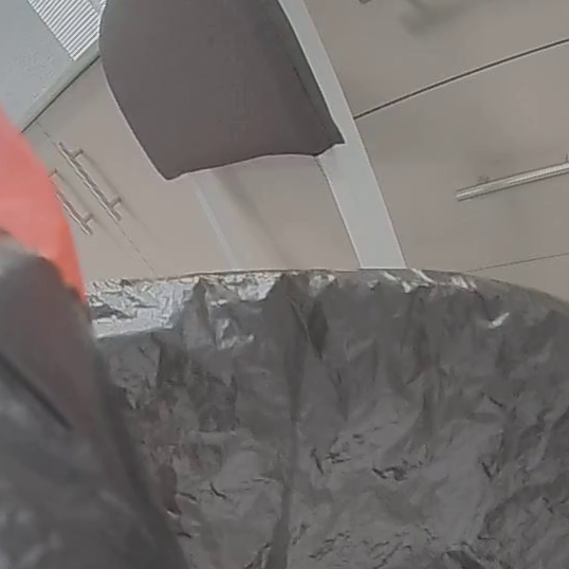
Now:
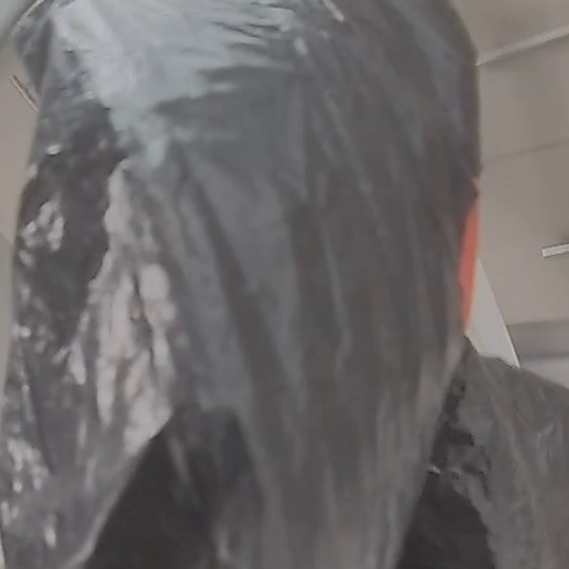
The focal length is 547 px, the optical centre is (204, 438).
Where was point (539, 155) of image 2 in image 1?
[516, 269]
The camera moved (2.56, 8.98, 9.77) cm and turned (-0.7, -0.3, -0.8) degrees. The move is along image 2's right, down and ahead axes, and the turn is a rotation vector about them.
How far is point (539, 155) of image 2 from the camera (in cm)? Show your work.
Same point in image 1: (516, 269)
Lens distortion: too large to triangulate
Depth by eye ≈ 46.9 cm
